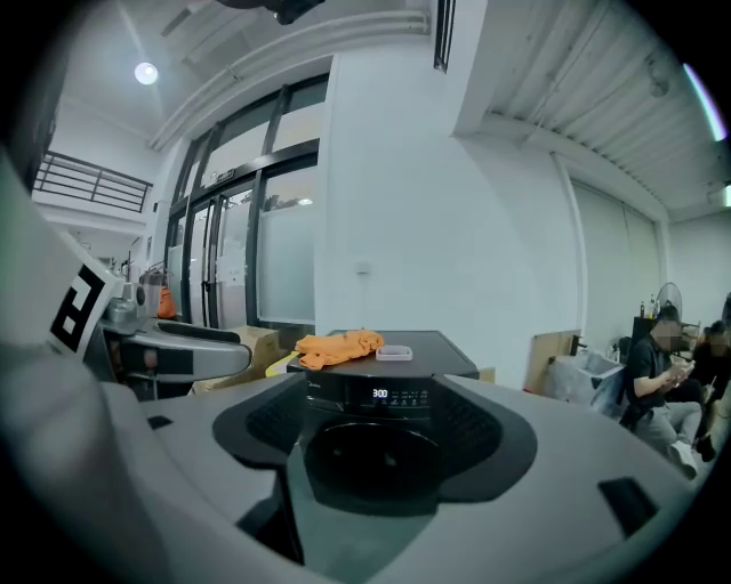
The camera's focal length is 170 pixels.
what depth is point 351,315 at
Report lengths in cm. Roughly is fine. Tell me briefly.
Point 351,315 has a depth from the camera of 127cm.
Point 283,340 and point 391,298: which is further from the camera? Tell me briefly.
Comparing point 391,298 and point 283,340, the more distant object is point 283,340.
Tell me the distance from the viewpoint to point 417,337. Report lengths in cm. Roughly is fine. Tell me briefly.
Point 417,337 is at a depth of 81cm.
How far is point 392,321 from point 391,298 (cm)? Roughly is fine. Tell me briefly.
The distance from point 392,321 to point 391,298 is 16cm.
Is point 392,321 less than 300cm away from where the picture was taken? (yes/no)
Yes.
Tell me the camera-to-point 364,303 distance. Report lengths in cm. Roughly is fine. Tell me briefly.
The distance between the lens and point 364,303 is 125cm.
